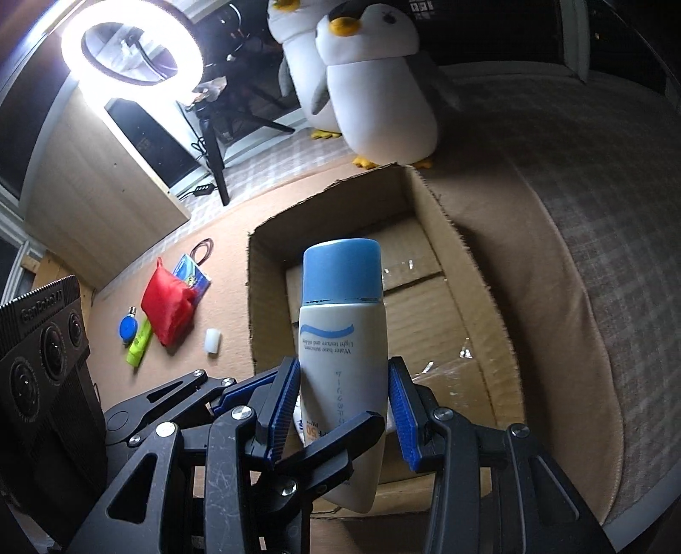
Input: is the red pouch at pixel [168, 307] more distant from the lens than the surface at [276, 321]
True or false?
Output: true
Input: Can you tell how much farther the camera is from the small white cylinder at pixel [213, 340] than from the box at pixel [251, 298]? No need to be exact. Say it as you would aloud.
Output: seven centimetres
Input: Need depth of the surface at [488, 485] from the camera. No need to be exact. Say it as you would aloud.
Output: nine centimetres
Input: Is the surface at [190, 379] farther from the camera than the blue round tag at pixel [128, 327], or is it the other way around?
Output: the blue round tag at pixel [128, 327]
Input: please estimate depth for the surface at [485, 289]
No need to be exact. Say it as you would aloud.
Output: fifteen centimetres
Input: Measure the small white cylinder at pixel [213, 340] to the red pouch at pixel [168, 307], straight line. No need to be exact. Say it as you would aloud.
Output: nine centimetres
